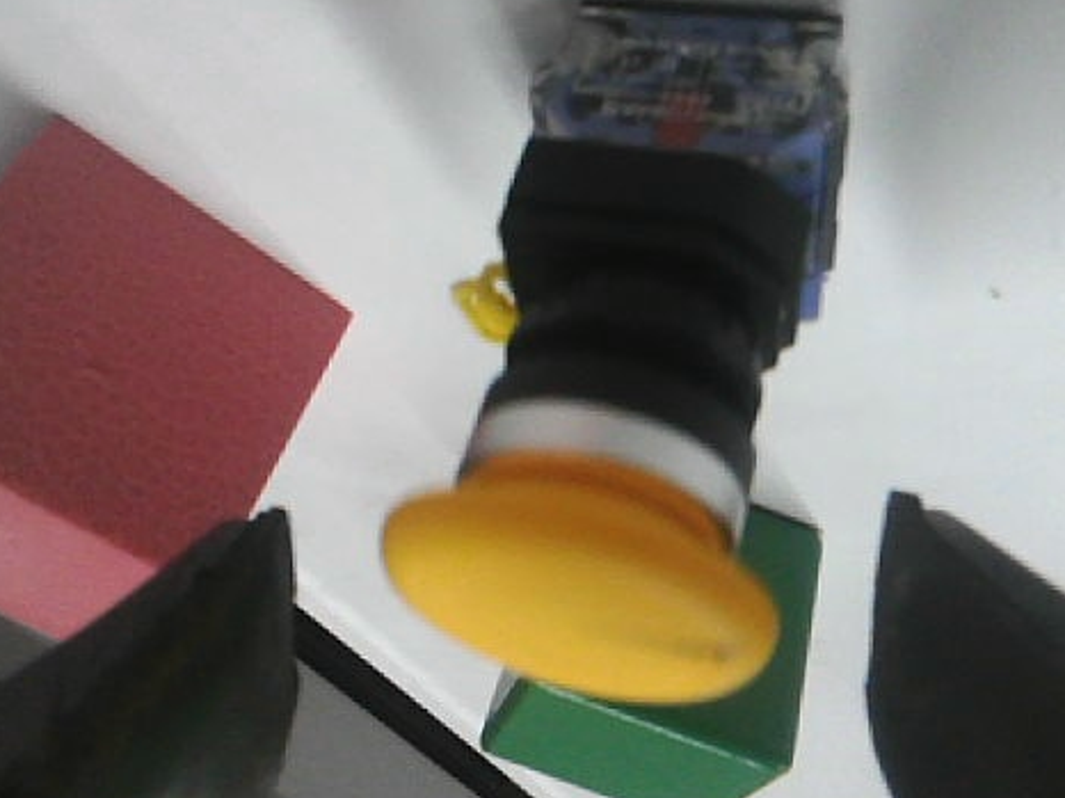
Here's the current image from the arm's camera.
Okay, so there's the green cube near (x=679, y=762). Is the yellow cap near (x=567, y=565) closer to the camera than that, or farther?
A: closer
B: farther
A
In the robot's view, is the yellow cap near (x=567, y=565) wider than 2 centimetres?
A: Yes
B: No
A
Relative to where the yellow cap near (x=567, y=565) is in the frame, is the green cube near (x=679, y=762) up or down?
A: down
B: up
A
